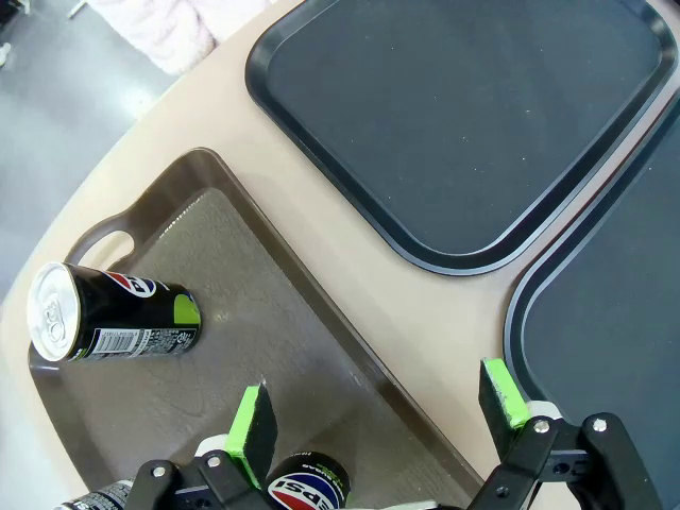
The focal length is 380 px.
Estimate how far from the lens the drinks @ (x=118, y=320) is. In millimeters, please. A rough figure will do.
Answer:
178
In this picture, how far from the camera is the brown tray @ (x=245, y=276), in millimeters? A rough figure will do.
Answer:
261
Which object, the black can @ (x=309, y=492) or the spot at pixel (x=64, y=143), has more distance to the camera?
Answer:
spot at pixel (x=64, y=143)
From this vantage point, how far off is the spot at pixel (x=48, y=287), in millimeters? A rough figure will do.
Answer:
156
Could you estimate how far the spot at pixel (x=130, y=61) is from the camera, in millimeters? A rough figure will do.
Answer:
1048
Depth estimate for the spot at pixel (x=339, y=359), please. In millimeters, please. A rough figure will do.
Answer:
244
Distance between the black can @ (x=309, y=492) and the drinks @ (x=118, y=320) please
In millimeters, please. A rough figure will do.
Answer:
136
